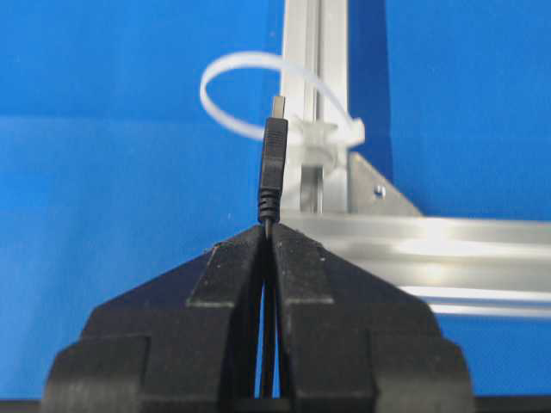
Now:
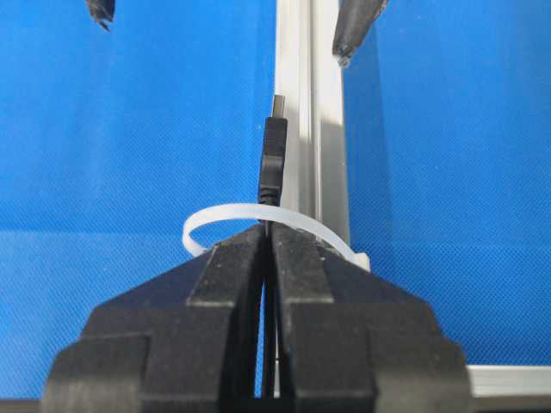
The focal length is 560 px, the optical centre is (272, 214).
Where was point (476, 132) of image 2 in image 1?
[472, 41]
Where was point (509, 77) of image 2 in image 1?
out of view
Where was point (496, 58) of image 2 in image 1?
out of view
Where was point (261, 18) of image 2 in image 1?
out of view
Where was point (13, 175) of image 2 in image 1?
[50, 74]
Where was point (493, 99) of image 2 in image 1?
[489, 14]
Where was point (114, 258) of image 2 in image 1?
[140, 143]
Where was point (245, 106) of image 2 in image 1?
[260, 17]
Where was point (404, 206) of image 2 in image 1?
[402, 104]
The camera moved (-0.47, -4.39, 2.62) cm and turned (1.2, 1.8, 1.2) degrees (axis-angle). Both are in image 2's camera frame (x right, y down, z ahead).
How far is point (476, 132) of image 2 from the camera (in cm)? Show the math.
In image 1: (472, 41)
Lens distortion: small
Without the rotation = (472, 41) rotated by (-1.2, -1.8, -1.2) degrees = (448, 52)
Parallax in y = 52 - 132 = -80 px
Pixels from centre = 52 - 214 = -162 px
Depth = (focal length · move down - pixels from centre · move ahead) / parallax = (560 · (-4.39) - (-162) · 2.62) / (-80) = (-2458.4 - (-424.44)) / (-80) = -2033.96 / (-80) = 25.4 cm
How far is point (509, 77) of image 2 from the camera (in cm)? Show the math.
In image 1: out of view, so can't triangulate
Estimated depth ≈ 27.0 cm
